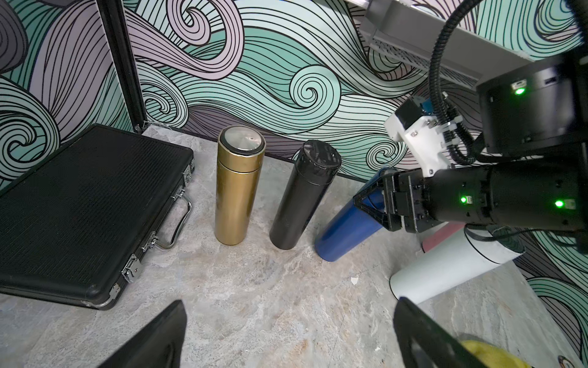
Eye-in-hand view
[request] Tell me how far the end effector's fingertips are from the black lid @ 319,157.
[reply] 21.9 cm
